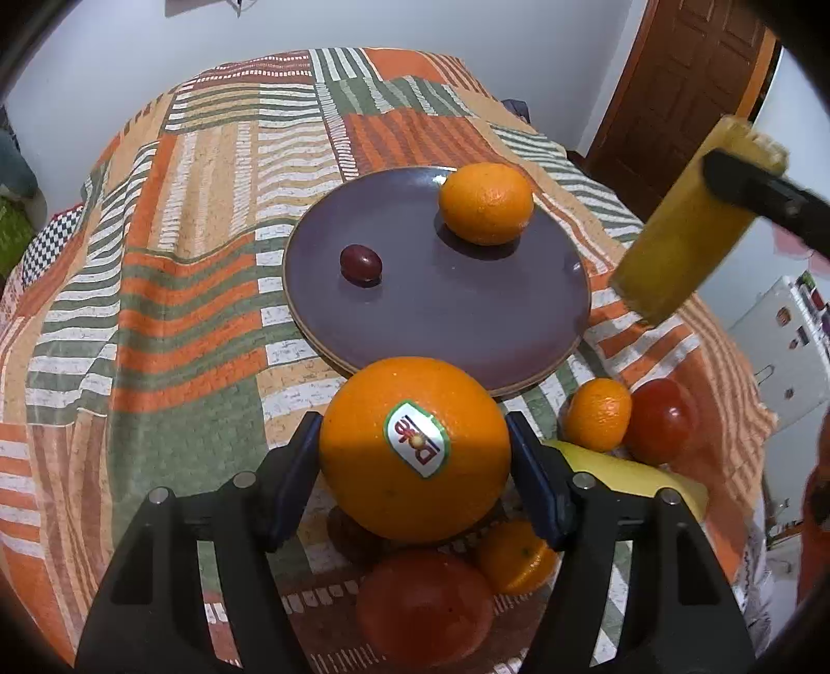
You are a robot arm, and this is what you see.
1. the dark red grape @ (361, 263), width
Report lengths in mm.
I'd say 25 millimeters.
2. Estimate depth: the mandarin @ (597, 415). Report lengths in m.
Approximately 0.125 meters.
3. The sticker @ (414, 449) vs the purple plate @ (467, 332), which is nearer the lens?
The closer one is the sticker.
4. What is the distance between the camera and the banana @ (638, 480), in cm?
Somewhere near 10.6 centimeters.
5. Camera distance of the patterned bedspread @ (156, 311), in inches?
6.1 inches, roughly.
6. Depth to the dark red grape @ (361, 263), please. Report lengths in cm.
17.8 centimeters, roughly.
